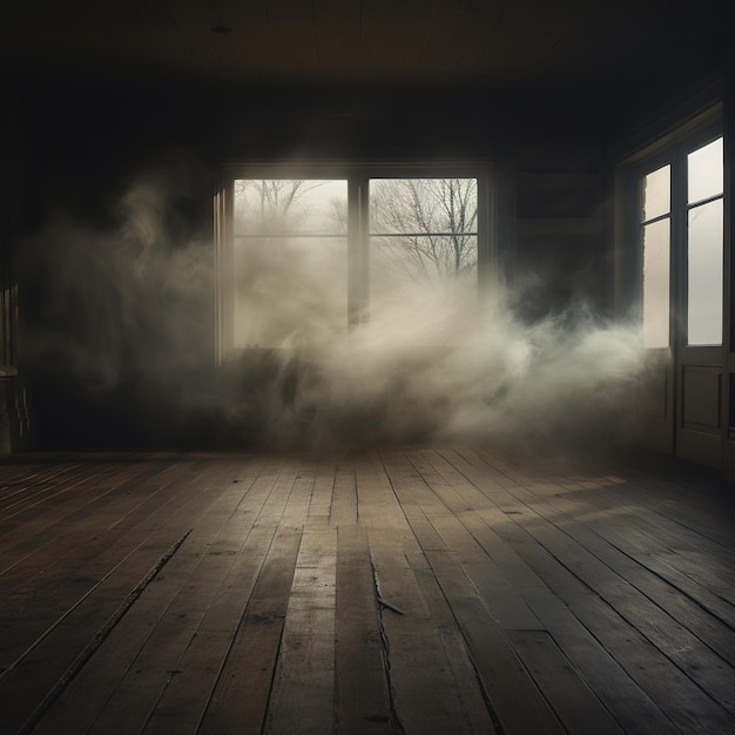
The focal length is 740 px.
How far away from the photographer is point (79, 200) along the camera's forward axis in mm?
5230

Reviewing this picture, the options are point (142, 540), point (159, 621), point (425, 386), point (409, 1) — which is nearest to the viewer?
point (159, 621)

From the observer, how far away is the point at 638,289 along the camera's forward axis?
16.6ft

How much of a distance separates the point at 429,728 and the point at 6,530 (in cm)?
198

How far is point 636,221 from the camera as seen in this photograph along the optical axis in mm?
5109

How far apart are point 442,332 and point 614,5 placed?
2403 millimetres

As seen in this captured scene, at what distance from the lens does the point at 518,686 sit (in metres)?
1.30

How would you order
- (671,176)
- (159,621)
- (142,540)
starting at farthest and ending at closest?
(671,176) > (142,540) > (159,621)

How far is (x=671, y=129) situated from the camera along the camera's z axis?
4.36 meters

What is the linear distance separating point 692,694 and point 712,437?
3.09 metres

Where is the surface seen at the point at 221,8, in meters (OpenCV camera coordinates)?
(-0.76, -1.86, 3.84)

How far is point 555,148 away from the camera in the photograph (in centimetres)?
532

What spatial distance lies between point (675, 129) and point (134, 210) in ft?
11.8

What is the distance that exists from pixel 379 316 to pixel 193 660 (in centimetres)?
414

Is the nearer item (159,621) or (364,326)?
(159,621)

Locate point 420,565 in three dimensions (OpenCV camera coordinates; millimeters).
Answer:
(152, 563, 2100)

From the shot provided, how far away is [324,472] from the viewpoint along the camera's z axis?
389cm

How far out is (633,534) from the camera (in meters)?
2.48

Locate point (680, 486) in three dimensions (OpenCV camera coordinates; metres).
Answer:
(1.45, 0.55, 3.42)

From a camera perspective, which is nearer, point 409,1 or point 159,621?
point 159,621

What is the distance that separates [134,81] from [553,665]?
4729 millimetres

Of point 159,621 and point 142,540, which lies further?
point 142,540

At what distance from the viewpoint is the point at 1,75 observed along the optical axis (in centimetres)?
479
